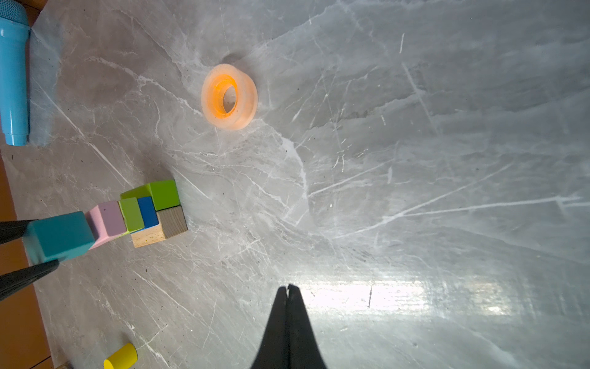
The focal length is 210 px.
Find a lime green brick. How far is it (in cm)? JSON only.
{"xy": [127, 204], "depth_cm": 19.9}
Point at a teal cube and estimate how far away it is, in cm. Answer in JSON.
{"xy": [58, 237], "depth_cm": 16.3}
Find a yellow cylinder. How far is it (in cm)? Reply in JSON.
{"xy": [123, 358], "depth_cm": 31.4}
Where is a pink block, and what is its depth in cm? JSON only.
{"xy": [105, 220], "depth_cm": 18.1}
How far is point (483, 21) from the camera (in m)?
0.122
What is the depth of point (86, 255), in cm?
36.2
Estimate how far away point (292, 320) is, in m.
0.072
